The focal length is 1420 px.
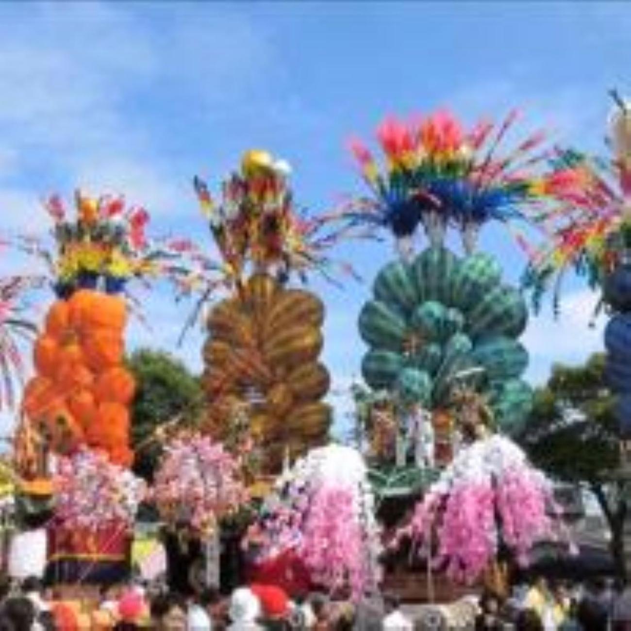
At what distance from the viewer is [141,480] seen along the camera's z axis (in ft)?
117

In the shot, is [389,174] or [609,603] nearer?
[609,603]

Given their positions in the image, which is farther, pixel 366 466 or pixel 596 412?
pixel 596 412

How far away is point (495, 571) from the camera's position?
2547 centimetres

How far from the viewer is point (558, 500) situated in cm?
3909

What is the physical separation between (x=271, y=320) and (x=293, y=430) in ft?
9.99

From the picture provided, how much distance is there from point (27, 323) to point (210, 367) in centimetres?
551

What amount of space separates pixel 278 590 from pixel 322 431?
68.7ft

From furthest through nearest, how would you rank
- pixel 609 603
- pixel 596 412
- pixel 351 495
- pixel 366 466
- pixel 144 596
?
pixel 596 412 → pixel 366 466 → pixel 351 495 → pixel 144 596 → pixel 609 603

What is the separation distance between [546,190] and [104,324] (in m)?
12.1

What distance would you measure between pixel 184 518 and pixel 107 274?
849cm

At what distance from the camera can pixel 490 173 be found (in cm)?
3644

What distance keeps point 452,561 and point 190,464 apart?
11051 mm

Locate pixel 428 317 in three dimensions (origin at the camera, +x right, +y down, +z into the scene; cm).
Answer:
(288, 4, 3600)

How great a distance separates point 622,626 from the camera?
10.5m

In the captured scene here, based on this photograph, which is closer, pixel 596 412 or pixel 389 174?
pixel 389 174

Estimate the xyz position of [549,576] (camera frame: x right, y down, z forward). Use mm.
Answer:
(6638, 7395, 40188)

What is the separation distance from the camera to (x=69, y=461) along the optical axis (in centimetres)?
3550

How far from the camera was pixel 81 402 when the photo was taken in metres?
37.1

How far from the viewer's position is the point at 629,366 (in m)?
26.8

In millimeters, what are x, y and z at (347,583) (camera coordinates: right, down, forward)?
(527, 4442, 23484)

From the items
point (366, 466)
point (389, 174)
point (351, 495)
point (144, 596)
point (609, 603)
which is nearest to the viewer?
point (609, 603)

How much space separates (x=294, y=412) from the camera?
121 feet
